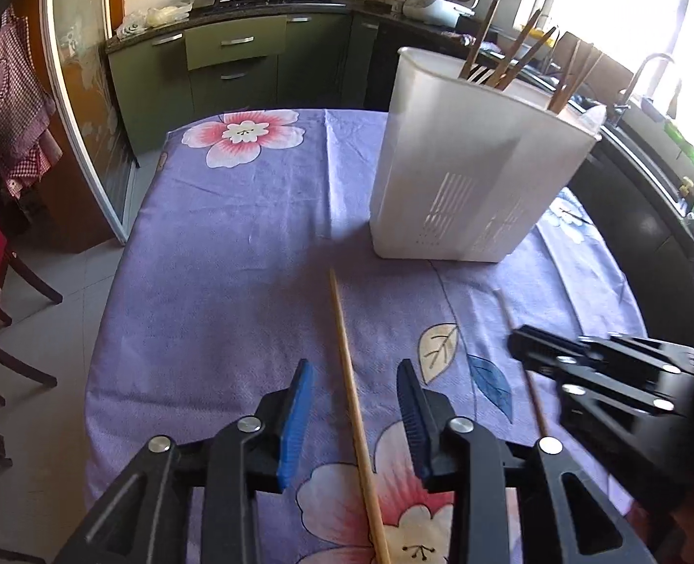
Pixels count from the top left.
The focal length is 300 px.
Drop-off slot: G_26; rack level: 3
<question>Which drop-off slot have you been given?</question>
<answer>Slot G_26</answer>
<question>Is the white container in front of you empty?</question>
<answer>No, it has several things standing in it.</answer>
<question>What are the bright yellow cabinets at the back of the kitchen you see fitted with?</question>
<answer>The cabinets are green, with metal handles.</answer>
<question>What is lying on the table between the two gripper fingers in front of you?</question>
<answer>It is a thin, light-coloured wooden stick that looks like a chopstick.</answer>
<question>I want to know how far the white holder at column 474, row 169 is from the surface at column 359, row 231.</question>
<answer>About 0.12 m.</answer>
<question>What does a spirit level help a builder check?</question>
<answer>It shows whether a surface is truly horizontal or vertical.</answer>
